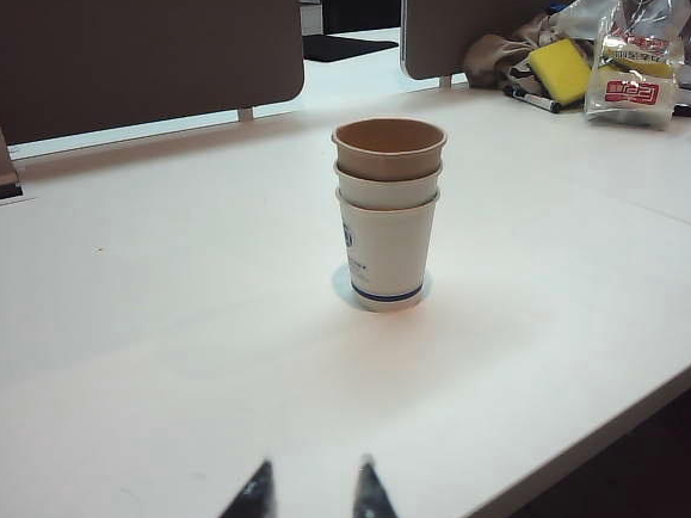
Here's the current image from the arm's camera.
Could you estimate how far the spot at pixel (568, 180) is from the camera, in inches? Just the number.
23.7

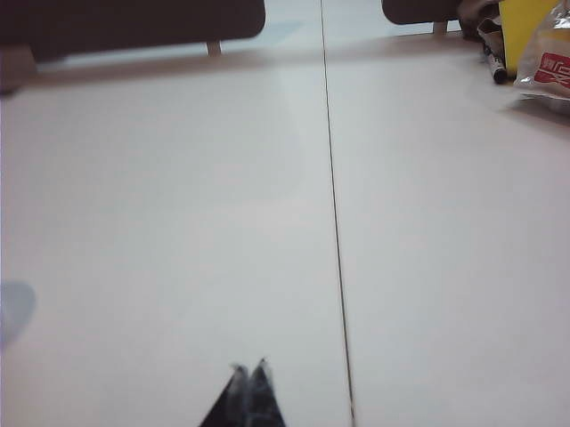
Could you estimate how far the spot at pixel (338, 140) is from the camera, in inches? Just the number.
17.3

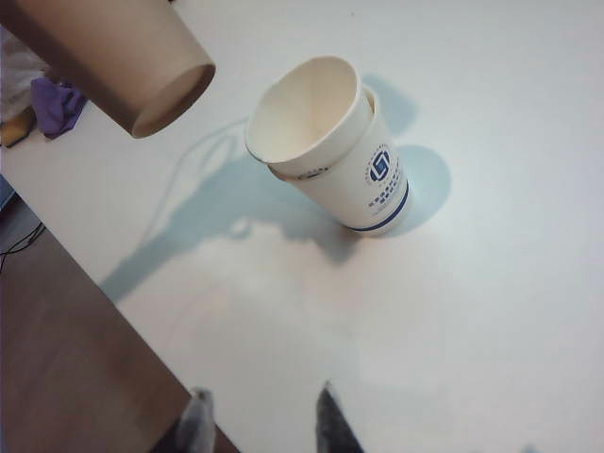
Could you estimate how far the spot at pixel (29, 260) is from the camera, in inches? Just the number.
90.5

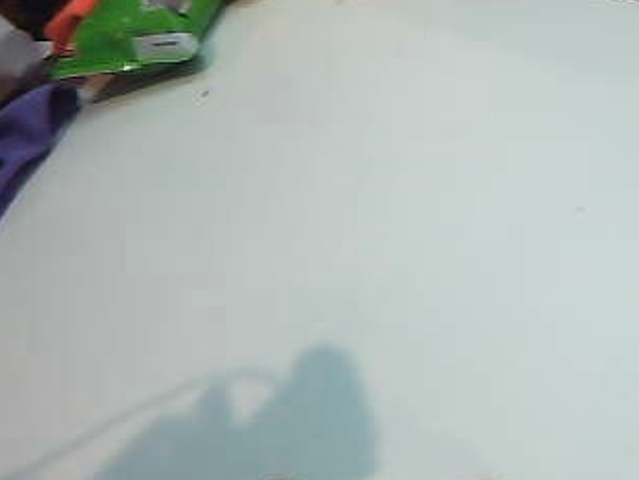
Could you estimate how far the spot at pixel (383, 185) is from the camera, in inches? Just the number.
24.9

